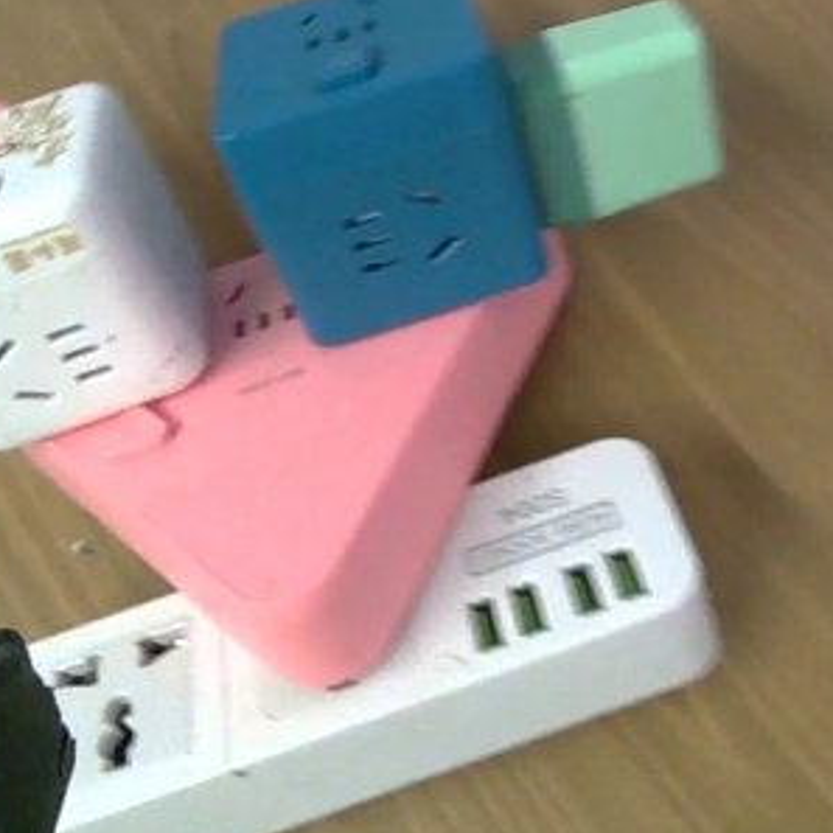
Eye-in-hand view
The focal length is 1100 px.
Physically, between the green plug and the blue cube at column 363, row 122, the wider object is the blue cube.
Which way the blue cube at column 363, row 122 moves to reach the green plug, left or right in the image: right.
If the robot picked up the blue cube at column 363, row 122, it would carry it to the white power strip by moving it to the right in the frame.
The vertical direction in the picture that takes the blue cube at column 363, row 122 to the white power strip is down.
